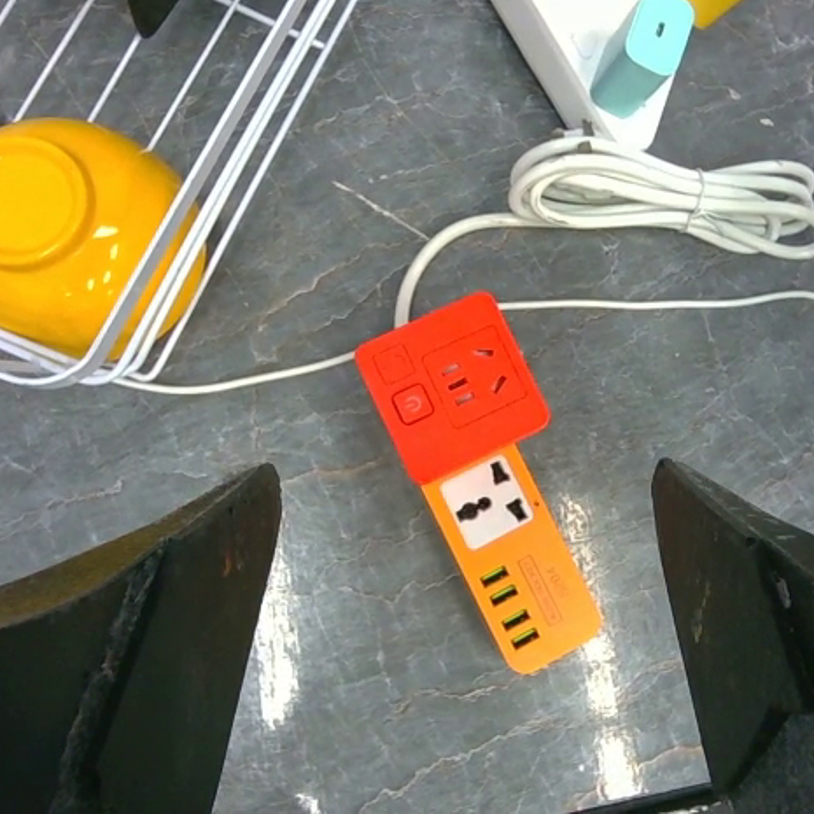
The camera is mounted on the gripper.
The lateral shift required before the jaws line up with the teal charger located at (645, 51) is 8.0 cm right.
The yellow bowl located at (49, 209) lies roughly 21.9 cm from the fingertips.
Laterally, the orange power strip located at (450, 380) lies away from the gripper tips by 0.7 cm left.
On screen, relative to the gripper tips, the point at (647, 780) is lower.
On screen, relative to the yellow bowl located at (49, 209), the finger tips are lower.
